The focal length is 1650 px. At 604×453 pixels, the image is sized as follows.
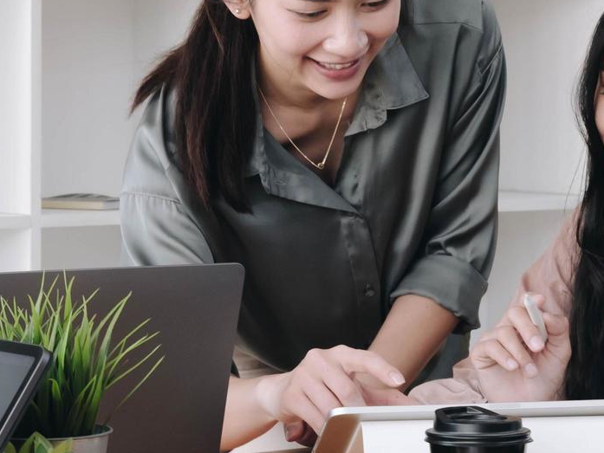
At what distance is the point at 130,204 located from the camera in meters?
1.96

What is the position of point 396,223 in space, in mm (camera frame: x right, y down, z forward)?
(119, -4, 2109)

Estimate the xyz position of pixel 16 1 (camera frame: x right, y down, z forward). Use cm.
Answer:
(-50, -40, 287)

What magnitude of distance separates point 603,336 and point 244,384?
390mm

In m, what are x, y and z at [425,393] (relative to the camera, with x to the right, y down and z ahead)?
(0.13, 0.18, 1.75)

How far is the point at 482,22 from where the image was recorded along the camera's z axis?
2.13 m

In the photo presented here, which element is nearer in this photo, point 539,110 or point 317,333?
point 317,333

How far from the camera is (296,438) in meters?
1.77

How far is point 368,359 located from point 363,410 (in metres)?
0.12

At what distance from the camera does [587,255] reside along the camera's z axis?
1843 millimetres

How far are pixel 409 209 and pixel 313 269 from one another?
0.15m

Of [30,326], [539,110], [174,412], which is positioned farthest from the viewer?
[539,110]

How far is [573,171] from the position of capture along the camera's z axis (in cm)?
355

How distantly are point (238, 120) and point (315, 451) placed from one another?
22.4 inches

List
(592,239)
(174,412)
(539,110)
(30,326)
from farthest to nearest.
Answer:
(539,110), (592,239), (174,412), (30,326)

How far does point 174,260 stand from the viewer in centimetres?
188

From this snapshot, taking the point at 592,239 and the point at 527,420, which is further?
the point at 592,239

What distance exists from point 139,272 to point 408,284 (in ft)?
2.34

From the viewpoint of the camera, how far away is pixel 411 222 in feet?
6.86

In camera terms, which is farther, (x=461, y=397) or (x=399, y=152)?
(x=399, y=152)

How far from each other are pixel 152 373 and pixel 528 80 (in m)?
2.34

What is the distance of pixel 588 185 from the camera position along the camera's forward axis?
1.87m

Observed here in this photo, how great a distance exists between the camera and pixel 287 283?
208cm
